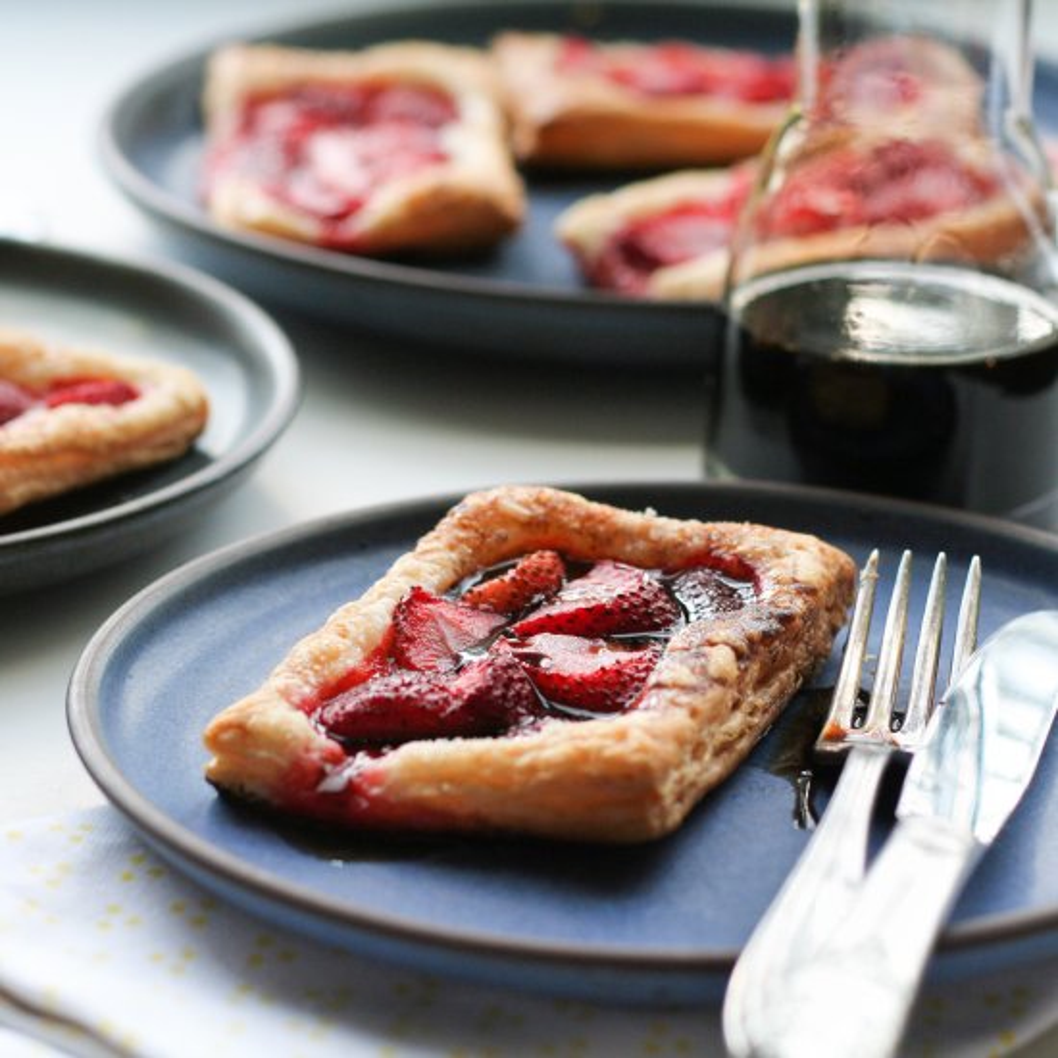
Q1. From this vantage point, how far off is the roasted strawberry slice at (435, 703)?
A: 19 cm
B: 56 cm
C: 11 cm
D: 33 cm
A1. B: 56 cm

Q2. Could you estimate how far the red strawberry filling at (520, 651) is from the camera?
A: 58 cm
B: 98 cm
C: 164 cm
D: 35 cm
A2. A: 58 cm

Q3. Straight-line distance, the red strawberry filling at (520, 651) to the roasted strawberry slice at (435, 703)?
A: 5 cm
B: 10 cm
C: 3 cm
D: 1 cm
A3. C: 3 cm

